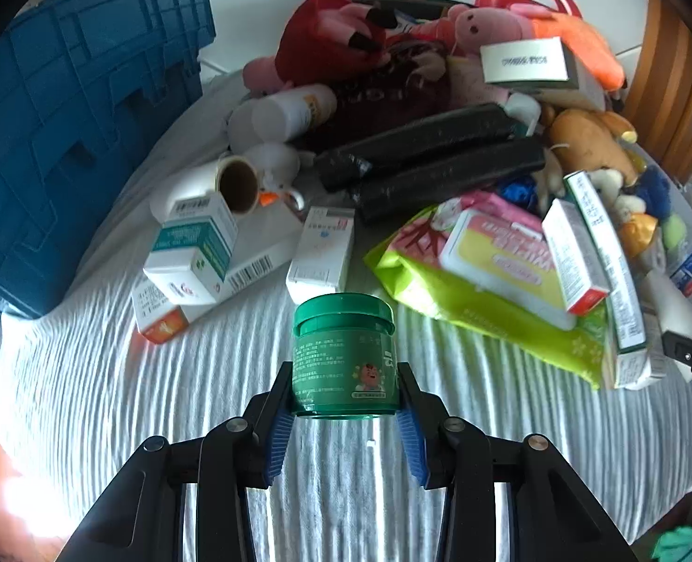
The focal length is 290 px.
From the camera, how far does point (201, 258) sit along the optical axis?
14.1 cm

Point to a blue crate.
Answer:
(72,116)

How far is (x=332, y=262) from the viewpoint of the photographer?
0.17 m

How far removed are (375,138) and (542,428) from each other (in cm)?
22.0

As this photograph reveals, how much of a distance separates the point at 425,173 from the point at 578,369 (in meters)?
0.16

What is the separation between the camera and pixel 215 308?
0.18 m

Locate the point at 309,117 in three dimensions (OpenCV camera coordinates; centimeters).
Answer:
(-3.1, -14.2, 21.9)

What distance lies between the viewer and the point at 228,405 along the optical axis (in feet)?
0.49

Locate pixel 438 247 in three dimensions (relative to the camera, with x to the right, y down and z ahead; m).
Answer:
(0.058, -0.021, 0.172)

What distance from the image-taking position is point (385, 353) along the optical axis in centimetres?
9.8

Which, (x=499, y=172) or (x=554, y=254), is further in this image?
(x=499, y=172)

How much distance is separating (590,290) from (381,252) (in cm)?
12.8

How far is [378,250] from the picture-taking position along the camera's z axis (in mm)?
179

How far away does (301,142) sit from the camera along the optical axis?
25.6 centimetres

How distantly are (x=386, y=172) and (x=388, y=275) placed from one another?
2.82 inches

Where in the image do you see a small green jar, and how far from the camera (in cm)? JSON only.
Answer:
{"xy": [344, 357], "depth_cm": 9.2}

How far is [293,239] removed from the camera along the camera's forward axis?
0.19 metres

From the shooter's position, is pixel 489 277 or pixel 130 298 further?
pixel 130 298

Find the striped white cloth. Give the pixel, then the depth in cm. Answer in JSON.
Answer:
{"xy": [119, 419], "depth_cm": 13.8}

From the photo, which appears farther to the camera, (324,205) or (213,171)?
(324,205)
